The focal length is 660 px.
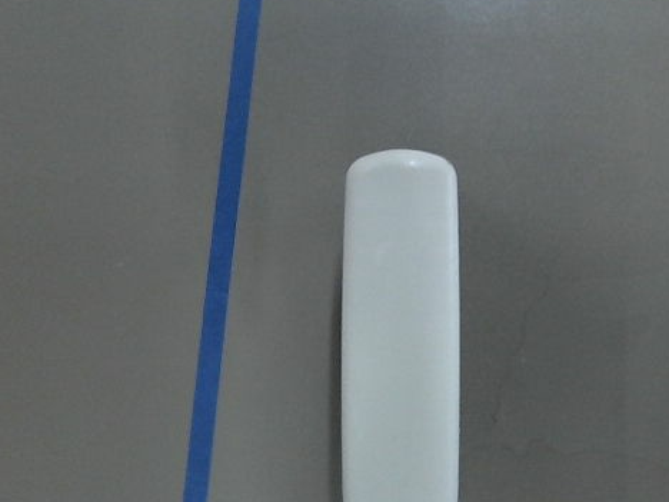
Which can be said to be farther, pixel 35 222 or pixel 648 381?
pixel 35 222

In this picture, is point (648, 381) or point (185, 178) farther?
point (185, 178)

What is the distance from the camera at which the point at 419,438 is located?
22.9 cm

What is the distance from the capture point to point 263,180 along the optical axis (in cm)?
28.3

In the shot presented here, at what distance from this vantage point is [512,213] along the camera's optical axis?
27.1 cm

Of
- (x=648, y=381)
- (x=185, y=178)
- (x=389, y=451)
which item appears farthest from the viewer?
(x=185, y=178)

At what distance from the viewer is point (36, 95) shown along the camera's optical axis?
0.972 feet

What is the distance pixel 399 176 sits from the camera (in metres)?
0.232

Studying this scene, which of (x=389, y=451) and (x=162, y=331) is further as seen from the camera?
(x=162, y=331)

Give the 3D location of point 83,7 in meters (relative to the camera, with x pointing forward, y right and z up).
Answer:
(0.298, -0.112, 0.108)

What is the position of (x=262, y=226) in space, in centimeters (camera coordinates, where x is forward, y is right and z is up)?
(28.1, -3.1, 1.0)

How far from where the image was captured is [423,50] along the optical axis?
280mm

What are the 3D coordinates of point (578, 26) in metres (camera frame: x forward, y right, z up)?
(0.274, 0.102, 0.094)

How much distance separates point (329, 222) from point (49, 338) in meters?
0.130

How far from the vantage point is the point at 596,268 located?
266mm

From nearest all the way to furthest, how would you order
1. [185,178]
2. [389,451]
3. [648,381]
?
[389,451], [648,381], [185,178]

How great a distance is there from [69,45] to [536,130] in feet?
0.680

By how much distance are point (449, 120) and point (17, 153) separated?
0.189 meters

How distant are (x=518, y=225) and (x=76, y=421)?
0.202 meters

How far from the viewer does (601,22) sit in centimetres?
27.3

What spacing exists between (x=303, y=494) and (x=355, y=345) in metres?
0.078

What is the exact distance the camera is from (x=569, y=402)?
26.2cm
